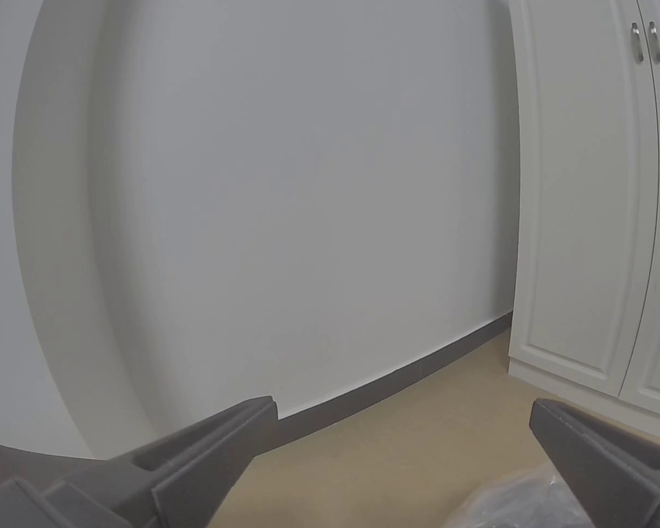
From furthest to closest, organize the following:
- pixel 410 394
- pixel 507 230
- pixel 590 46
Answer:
pixel 507 230 > pixel 410 394 > pixel 590 46

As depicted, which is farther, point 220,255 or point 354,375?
point 354,375

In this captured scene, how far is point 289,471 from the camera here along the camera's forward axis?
633mm

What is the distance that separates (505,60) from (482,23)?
7.82 inches

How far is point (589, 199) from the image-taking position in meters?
0.518

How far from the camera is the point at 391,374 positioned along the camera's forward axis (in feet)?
2.814

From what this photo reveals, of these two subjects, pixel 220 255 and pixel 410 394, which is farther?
pixel 410 394

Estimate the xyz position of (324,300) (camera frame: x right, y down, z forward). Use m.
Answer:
(-0.016, 0.093, 0.725)

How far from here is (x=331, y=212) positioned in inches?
27.25

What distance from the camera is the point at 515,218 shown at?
1.032m

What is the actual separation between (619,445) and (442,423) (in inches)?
32.78

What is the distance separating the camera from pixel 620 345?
46.7cm

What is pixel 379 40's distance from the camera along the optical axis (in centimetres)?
65.2

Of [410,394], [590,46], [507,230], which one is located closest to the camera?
[590,46]

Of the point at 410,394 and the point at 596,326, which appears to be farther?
the point at 410,394

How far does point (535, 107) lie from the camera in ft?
1.998

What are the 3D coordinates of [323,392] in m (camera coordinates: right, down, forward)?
(-0.029, 0.362, 0.763)

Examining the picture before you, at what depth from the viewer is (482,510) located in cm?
26.2

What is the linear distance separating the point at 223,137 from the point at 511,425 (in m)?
1.035

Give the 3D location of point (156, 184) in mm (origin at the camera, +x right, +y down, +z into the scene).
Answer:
(-349, -153, 524)

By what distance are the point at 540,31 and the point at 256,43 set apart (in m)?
0.794

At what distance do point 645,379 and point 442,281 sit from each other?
697mm

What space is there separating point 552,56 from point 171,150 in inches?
39.24
